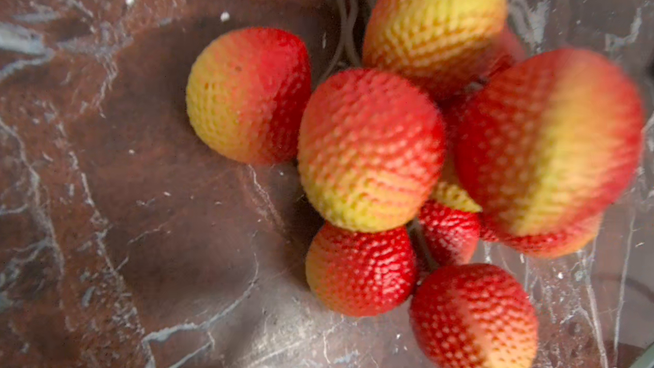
**i need the depth for the strawberry near [474, 321]
Give it in m.**
It's 0.097 m away.

**What's the minimum gripper opening that fits around the yellow-orange fruit near [373, 126]? Give it in m.**
About 0.033 m.

**Camera distance of the yellow-orange fruit near [373, 126]? Give it in m.**
Roughly 0.076 m from the viewpoint.

